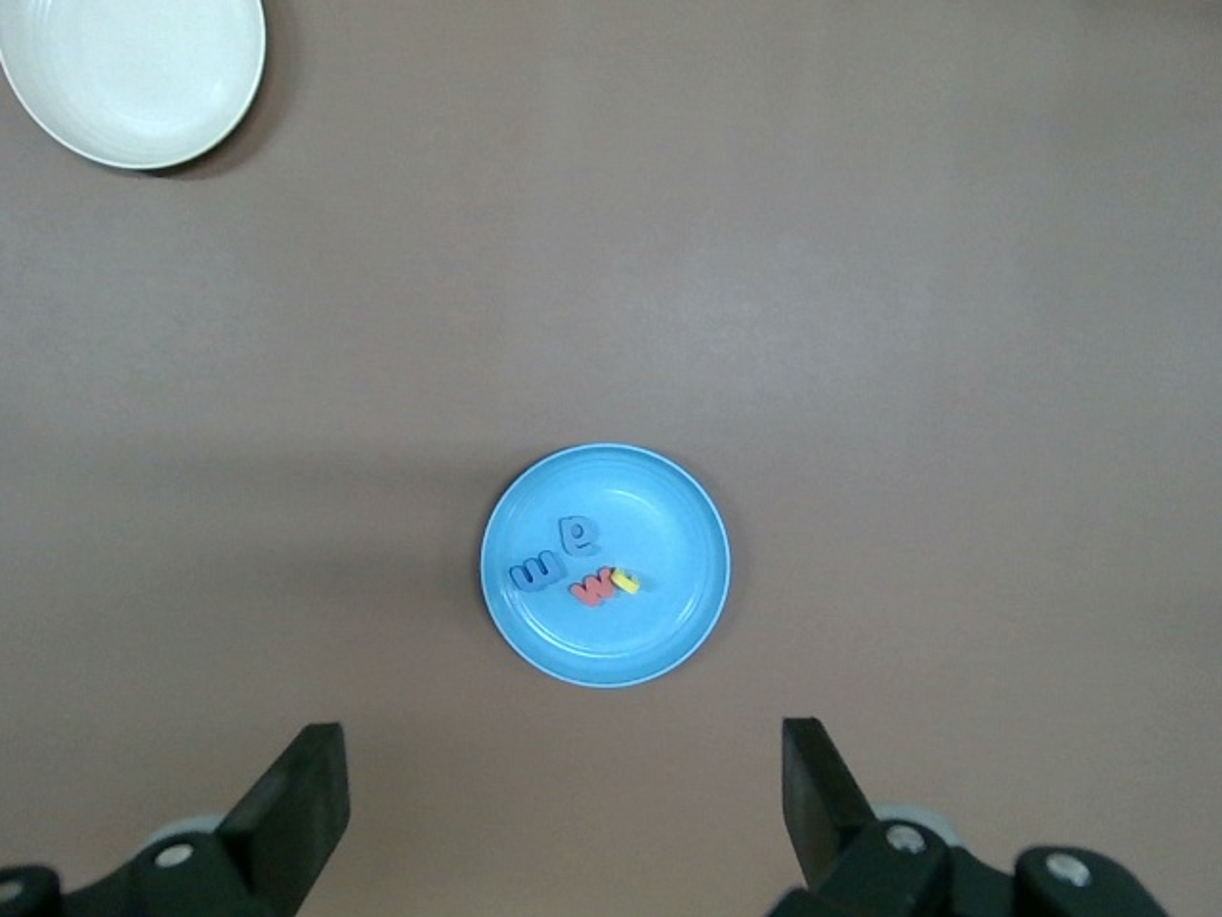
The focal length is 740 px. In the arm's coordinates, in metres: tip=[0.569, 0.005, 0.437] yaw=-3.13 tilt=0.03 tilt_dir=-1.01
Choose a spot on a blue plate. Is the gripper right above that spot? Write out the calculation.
Blue plate: at (604, 507)
Where the gripper would land: (606, 488)
Offset right in the picture: about -0.001 m
Offset up in the picture: about -0.016 m
Picture right, in the arm's axes = (cos(yaw), sin(yaw)) = (cos(-3.13), sin(-3.13)) = (-1.000, -0.012)
Picture up, in the arm's axes = (-sin(yaw), cos(yaw)) = (0.012, -1.000)
Move = offset right * picture right + offset up * picture up = -0.001 * (-1.000, -0.012) + (-0.016) * (0.012, -1.000) = (0.001, 0.016) m
Goal = tip + move = (0.569, 0.005) + (0.001, 0.016) = (0.570, 0.021) m
Length of the move = sqrt(0.001^2 + 0.016^2) = 0.016 m
Lined up (within 0.02 m)? 0.016 < 0.02, so yes
